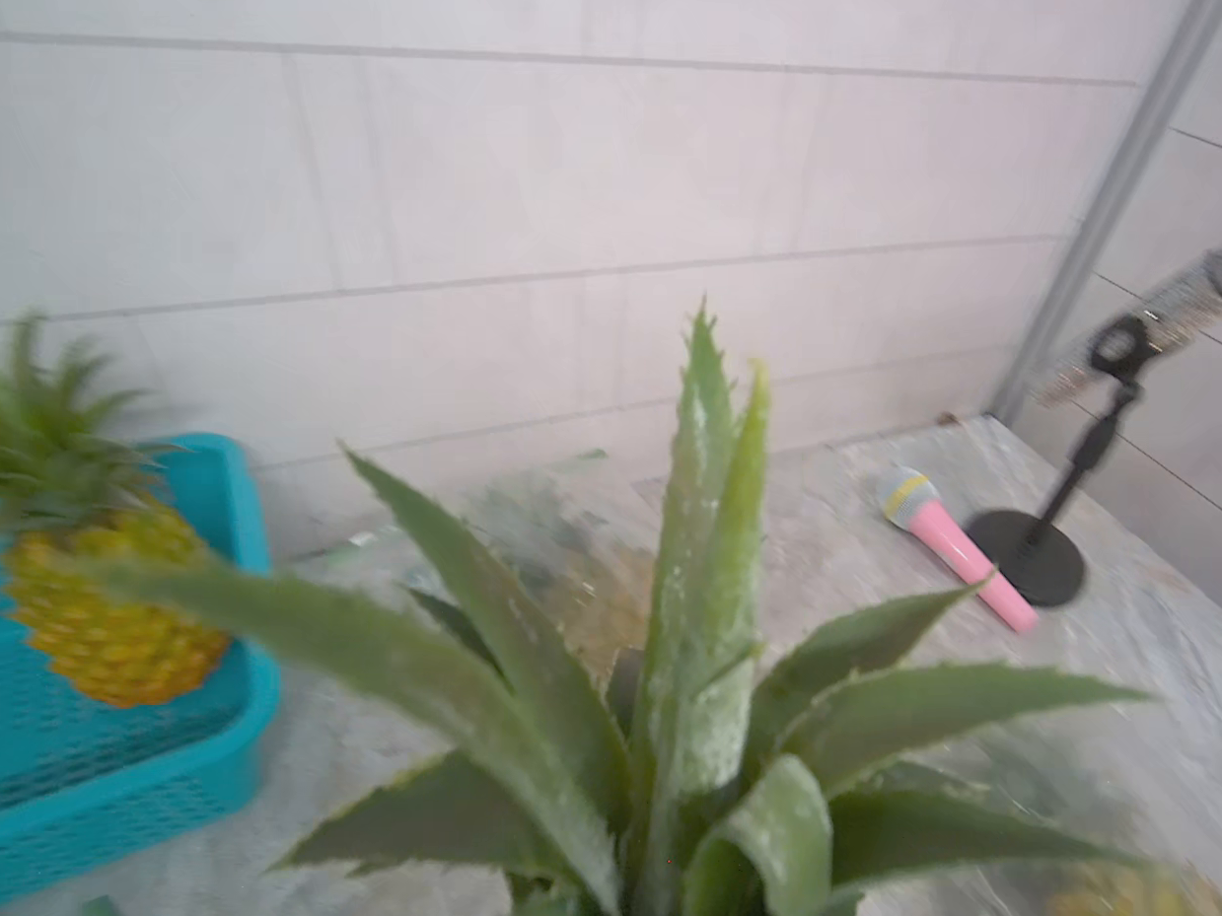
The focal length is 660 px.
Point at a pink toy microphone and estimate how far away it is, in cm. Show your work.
Location: (955, 546)
Edges: (881, 472), (1034, 625)
Apparent size = sqrt((1034 - 881)**2 + (625 - 472)**2) = 216 px
Physical size ~ 18.7 cm
Depth = focal length * physical size / apparent size = 660 * 18.7 / 216 = 57.1 cm
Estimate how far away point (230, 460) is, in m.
0.446
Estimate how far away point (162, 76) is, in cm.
35.1
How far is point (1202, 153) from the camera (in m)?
0.606
